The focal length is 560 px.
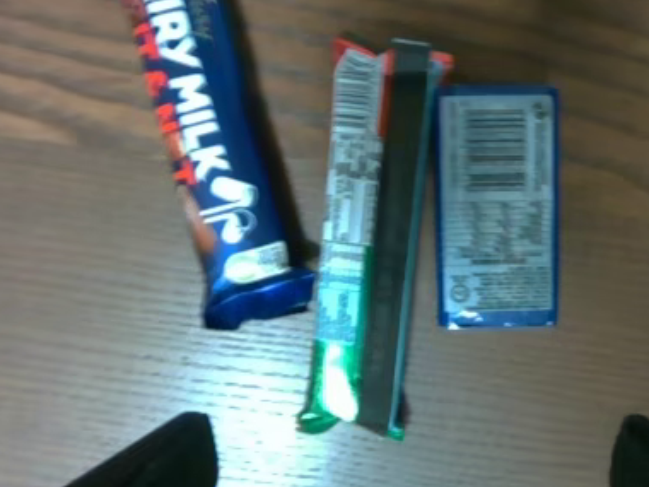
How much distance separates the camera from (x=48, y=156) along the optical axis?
0.206 metres

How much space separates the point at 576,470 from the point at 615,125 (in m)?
0.130

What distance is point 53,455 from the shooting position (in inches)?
8.62

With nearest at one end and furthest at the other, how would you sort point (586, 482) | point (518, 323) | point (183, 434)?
point (183, 434) → point (518, 323) → point (586, 482)

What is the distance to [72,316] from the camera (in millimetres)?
212

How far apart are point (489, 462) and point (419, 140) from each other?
0.123 metres

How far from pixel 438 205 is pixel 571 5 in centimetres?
8.6

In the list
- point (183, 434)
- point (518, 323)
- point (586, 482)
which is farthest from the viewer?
point (586, 482)

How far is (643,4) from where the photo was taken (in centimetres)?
17.7

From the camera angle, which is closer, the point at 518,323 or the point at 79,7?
the point at 518,323

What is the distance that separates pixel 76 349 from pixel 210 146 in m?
0.093

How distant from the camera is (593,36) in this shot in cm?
18.0

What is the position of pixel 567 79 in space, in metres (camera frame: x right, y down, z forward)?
(0.085, -0.057, 0.183)

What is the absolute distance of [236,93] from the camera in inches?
7.11

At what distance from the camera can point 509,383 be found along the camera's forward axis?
0.197 meters

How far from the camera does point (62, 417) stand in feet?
0.712

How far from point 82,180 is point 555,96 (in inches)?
6.36

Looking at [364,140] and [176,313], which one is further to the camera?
[176,313]

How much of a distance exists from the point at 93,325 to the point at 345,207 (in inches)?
4.06

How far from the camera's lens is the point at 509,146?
166 mm

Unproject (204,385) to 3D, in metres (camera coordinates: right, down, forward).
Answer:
(-0.043, 0.052, 0.210)

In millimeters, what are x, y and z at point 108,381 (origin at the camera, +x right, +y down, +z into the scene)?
(-77, 50, 213)

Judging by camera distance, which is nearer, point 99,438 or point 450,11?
point 450,11
